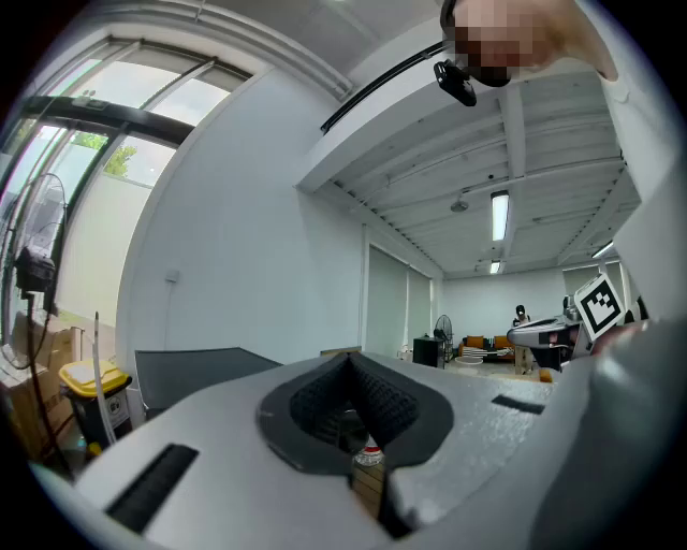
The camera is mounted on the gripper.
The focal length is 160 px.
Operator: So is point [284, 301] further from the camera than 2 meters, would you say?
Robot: No
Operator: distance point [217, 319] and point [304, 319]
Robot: Around 0.76 meters
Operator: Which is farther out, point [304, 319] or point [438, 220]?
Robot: Point [438, 220]
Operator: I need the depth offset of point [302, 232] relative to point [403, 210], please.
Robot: Around -0.64 meters
